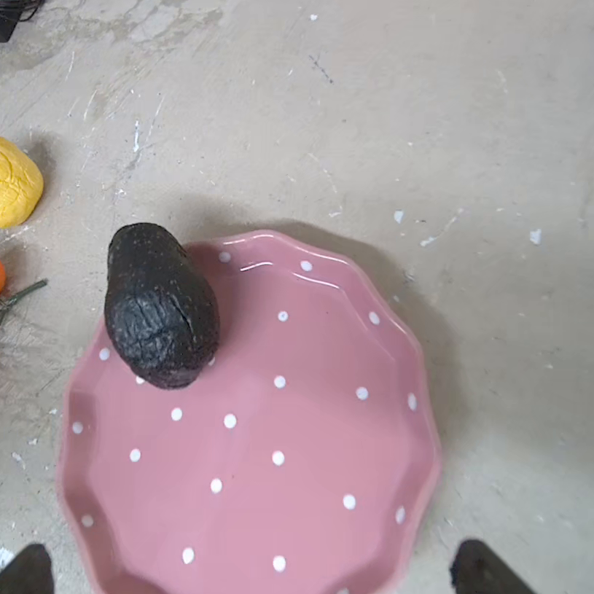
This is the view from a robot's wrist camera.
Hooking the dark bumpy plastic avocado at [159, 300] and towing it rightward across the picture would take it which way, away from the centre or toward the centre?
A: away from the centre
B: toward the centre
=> B
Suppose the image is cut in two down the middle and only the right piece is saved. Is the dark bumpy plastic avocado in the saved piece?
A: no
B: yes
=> A
